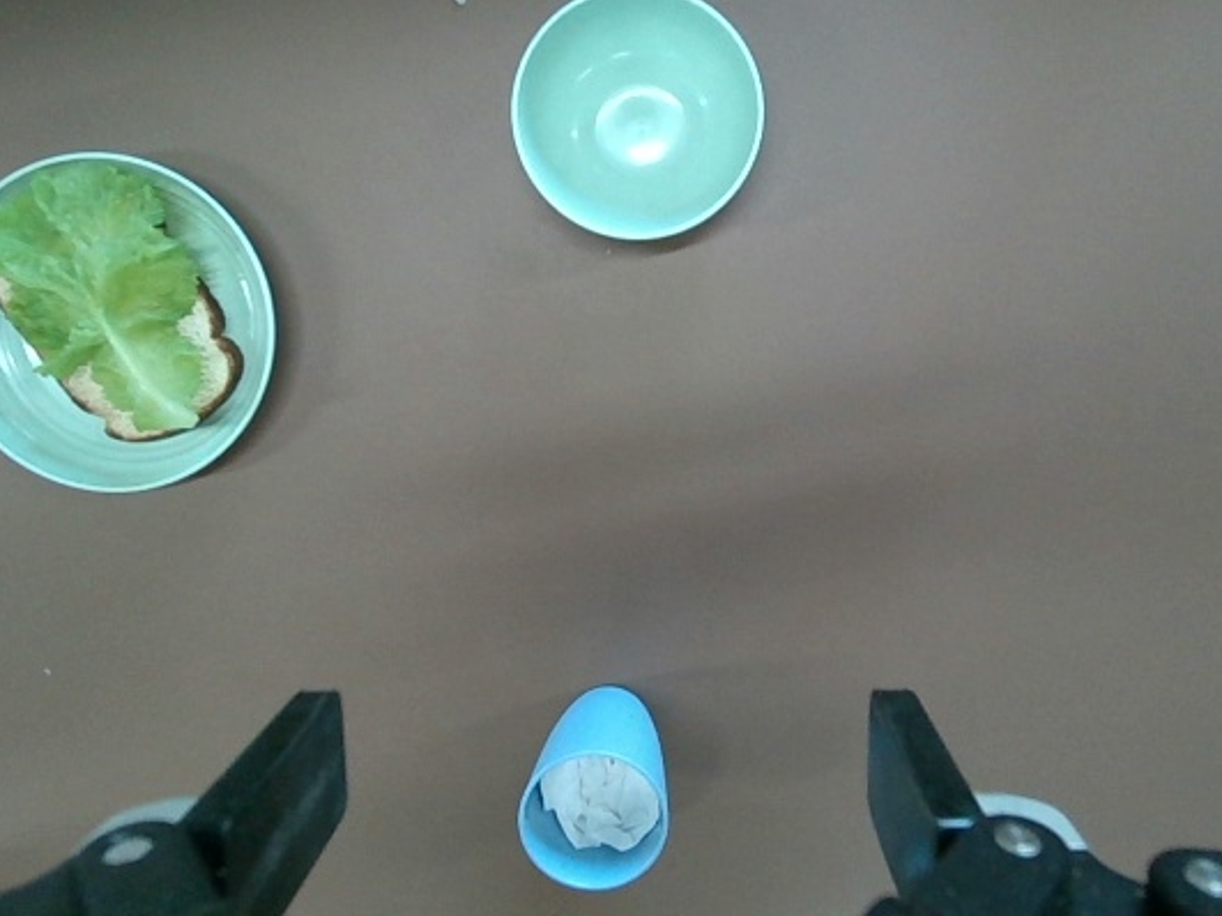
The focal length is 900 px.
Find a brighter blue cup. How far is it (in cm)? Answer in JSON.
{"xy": [604, 721], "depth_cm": 50.8}
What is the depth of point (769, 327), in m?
0.540
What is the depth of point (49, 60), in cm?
52.8
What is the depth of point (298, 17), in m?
0.525
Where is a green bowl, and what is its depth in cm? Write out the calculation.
Pixel: (636, 104)
Edges: (512, 111), (762, 111)
Apparent size = 762 − 512 = 250 px
Real size ≈ 13.6 cm
Distance from the camera = focal length × real size / apparent size = 900 × 13.6 / 250 = 49.0 cm
